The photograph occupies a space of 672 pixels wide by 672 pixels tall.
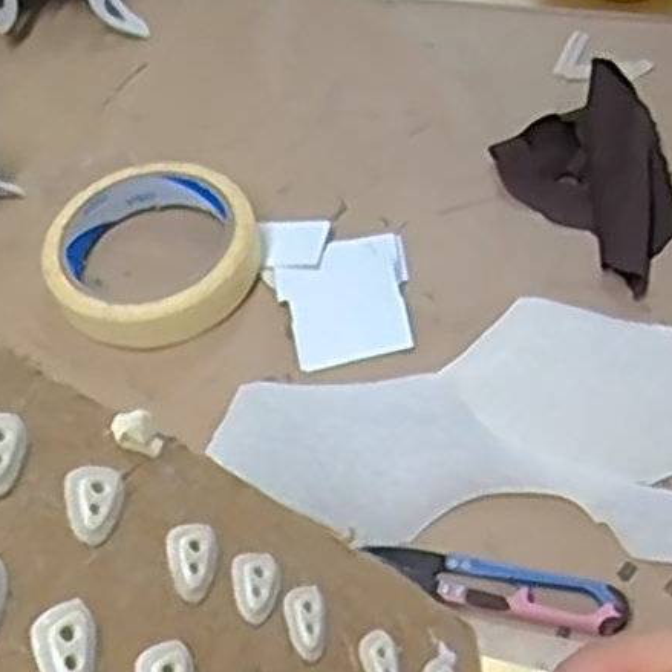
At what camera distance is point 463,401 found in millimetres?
438

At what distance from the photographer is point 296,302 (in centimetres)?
48.0

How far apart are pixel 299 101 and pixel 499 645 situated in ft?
1.015

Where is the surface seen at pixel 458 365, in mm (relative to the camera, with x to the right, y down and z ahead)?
(53, 12, 449)

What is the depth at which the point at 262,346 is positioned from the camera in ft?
1.549

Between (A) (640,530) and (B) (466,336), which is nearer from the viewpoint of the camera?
(A) (640,530)

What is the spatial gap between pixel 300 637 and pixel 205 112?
0.335 meters

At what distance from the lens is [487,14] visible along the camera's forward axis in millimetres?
604

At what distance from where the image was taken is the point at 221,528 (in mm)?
314

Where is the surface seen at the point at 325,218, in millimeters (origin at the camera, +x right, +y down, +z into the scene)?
(-5, -58, 516)

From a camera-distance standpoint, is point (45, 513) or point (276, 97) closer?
point (45, 513)

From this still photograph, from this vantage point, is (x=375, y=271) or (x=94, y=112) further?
(x=94, y=112)

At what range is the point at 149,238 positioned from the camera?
0.515 m

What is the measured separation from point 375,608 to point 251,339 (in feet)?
0.543

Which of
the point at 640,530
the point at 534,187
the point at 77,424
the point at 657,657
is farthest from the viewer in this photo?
the point at 534,187

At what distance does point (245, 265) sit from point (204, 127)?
10.3 centimetres

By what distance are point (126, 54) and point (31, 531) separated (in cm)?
41.2

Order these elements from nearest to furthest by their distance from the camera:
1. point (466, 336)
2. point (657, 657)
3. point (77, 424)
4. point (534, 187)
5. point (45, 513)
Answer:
point (657, 657) → point (45, 513) → point (77, 424) → point (466, 336) → point (534, 187)

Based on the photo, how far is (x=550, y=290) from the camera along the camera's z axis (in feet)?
1.572

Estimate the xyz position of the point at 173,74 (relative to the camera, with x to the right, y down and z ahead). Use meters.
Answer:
(-0.091, -0.146, 0.590)

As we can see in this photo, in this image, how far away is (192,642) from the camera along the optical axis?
0.914ft

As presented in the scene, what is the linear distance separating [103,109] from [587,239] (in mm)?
275

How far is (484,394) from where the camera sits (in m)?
0.440
